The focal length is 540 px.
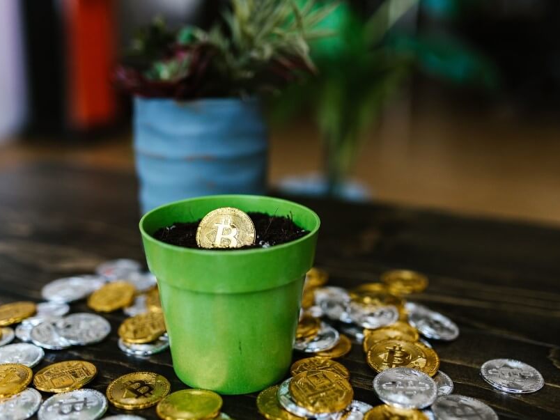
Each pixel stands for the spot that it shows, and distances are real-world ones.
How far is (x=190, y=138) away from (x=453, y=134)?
3383 millimetres

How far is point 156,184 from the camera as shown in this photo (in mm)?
663

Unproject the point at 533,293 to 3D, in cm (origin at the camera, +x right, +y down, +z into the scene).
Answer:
(29, 9, 62)

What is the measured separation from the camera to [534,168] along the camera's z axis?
9.62 ft

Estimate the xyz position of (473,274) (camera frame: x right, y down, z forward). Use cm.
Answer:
(24, 8, 67)

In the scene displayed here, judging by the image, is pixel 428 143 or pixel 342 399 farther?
pixel 428 143

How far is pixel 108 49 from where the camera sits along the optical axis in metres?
3.12

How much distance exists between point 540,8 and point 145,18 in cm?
314

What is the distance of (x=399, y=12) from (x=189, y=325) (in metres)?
1.32

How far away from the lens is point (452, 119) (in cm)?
422

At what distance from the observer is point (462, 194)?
255 cm

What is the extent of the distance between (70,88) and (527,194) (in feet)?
8.06

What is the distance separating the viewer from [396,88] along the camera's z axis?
1.49 metres

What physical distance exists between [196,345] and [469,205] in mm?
2173

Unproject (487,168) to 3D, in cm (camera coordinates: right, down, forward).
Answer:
(112, -22, 295)

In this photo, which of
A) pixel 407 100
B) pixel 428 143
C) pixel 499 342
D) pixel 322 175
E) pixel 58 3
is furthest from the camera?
pixel 407 100

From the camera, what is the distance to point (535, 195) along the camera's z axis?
253 centimetres

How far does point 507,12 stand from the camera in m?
4.76

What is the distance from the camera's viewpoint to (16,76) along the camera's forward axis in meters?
3.12

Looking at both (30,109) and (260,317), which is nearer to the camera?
(260,317)

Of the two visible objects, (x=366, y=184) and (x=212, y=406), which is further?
(x=366, y=184)

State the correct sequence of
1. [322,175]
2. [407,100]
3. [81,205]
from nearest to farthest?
[81,205]
[322,175]
[407,100]

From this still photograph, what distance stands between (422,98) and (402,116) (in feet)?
3.36
